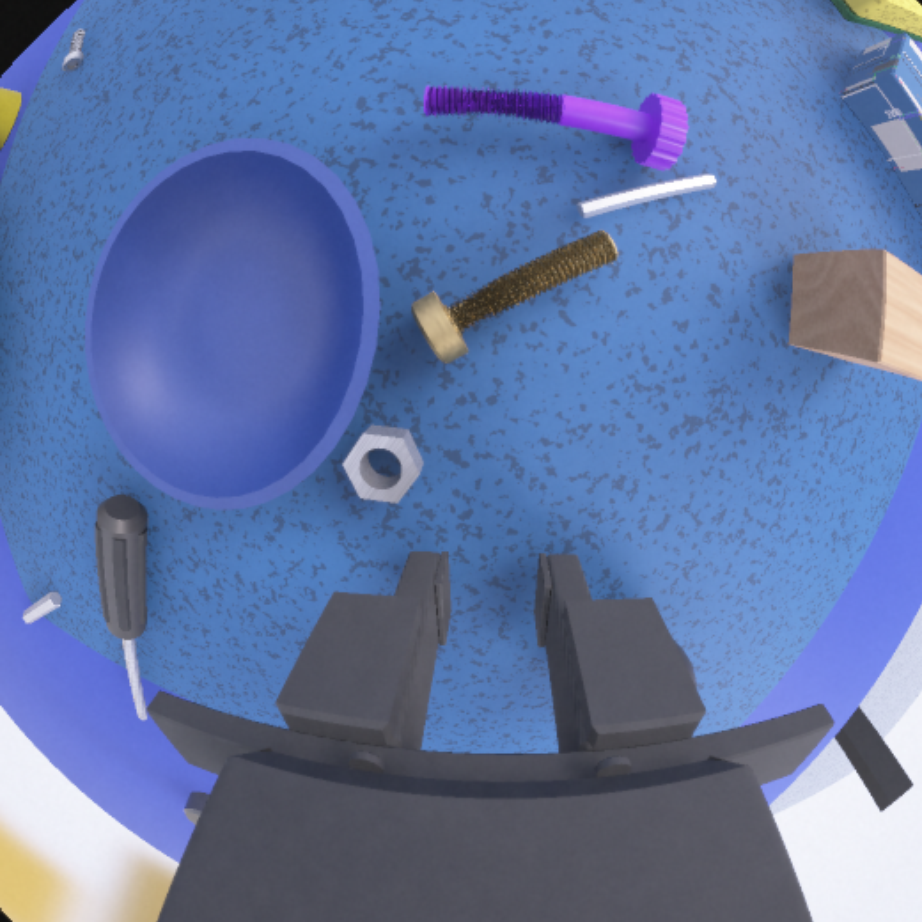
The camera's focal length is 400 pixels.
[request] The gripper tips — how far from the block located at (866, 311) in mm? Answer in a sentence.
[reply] Distance from the claw tips to the block located at (866, 311) is estimated at 119 mm.
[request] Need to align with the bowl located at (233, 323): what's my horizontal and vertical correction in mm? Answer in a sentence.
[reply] The gripper is lined up with the bowl once it moves 63 mm left and 72 mm up.
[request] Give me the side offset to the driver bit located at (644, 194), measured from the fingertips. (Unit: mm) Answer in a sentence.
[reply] Lining my fingers up with the driver bit located at (644, 194) takes a sideways move of 35 mm right.
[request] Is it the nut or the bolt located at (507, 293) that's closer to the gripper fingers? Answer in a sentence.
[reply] Of the nut and the bolt located at (507, 293), the manipulator's fingertips sit nearer to the nut.
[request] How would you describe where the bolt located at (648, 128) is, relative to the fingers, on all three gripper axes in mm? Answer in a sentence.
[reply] The three-part move needed to put the fingertips on the bolt located at (648, 128) is 34 mm right, 114 mm up and 7 mm back.
